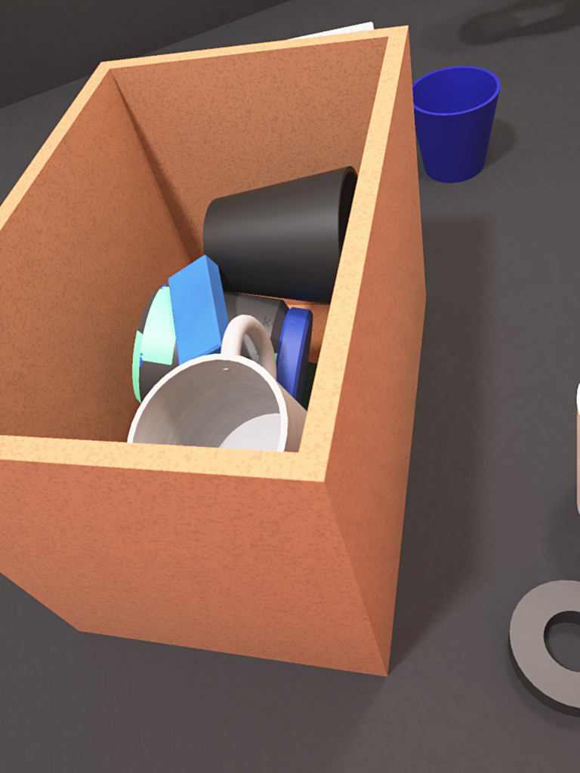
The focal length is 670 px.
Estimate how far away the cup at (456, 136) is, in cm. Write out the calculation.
True size: about 10.3 cm
Opposite edges: (456, 66), (456, 182)
Size in the image = 182 - 66 = 116 px
Depth = focal length * true size / size in the image = 670 * 10.3 / 116 = 59.5 cm
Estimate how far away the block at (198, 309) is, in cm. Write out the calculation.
True size: about 3.2 cm
Opposite edges: (172, 313), (225, 306)
Size in the image = sqrt((225 - 172)^2 + (313 - 306)^2) = 53 px
Depth = focal length * true size / size in the image = 670 * 3.2 / 53 = 40.5 cm
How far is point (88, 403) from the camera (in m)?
0.42
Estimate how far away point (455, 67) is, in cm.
61.7
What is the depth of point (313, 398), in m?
0.23
